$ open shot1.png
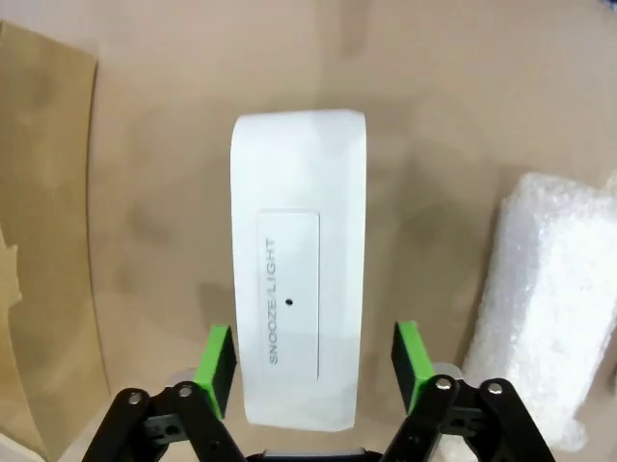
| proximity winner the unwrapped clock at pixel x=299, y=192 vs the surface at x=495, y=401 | surface at x=495, y=401 |
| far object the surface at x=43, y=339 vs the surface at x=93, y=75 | surface at x=93, y=75 |
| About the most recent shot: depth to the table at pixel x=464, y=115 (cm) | 18 |
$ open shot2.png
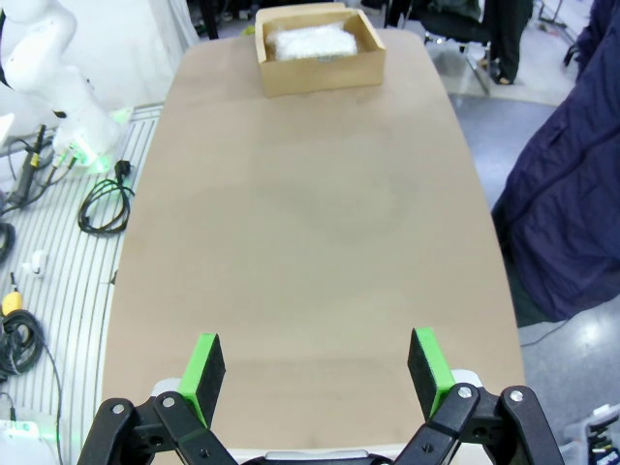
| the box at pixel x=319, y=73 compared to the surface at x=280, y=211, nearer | surface at x=280, y=211 |
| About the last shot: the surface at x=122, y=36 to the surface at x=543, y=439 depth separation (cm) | 140 |
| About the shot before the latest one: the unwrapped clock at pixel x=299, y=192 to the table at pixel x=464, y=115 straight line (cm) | 12 |
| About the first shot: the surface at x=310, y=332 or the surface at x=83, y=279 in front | surface at x=310, y=332 |
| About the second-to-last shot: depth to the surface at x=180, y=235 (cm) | 19 |
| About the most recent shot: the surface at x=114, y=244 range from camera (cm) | 68 |
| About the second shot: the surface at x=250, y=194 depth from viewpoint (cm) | 56 |
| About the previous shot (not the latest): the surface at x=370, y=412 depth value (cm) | 21 |
